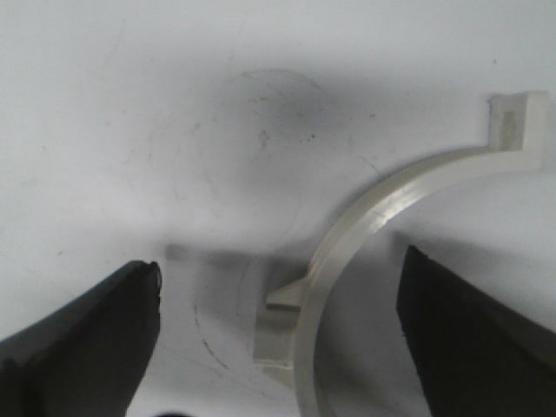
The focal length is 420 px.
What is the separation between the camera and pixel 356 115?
0.131m

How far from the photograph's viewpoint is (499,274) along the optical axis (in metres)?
0.134

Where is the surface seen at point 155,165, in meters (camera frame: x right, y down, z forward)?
(-0.039, -0.007, 0.134)

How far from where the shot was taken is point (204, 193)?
134 mm

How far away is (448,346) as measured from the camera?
0.093m

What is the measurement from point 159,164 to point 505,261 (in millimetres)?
112

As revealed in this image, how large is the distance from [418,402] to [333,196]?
73mm

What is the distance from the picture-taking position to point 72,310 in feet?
0.273

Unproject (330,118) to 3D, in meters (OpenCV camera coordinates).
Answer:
(0.016, -0.022, 0.131)

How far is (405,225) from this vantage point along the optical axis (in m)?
0.134

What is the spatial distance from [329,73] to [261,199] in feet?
0.144

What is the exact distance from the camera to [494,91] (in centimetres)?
12.9

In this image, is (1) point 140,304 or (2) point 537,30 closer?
(1) point 140,304

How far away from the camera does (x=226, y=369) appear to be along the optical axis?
14.1 cm

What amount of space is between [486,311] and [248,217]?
7.3 cm

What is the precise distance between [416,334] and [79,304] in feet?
0.261

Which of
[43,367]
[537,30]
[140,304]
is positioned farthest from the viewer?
[537,30]

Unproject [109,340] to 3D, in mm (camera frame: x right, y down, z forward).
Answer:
(-34, 31, 87)

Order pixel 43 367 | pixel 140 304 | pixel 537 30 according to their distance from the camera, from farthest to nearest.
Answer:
pixel 537 30, pixel 140 304, pixel 43 367

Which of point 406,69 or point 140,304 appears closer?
point 140,304

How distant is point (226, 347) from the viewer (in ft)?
0.459

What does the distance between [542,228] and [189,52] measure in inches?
4.77

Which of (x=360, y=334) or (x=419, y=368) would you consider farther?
(x=360, y=334)
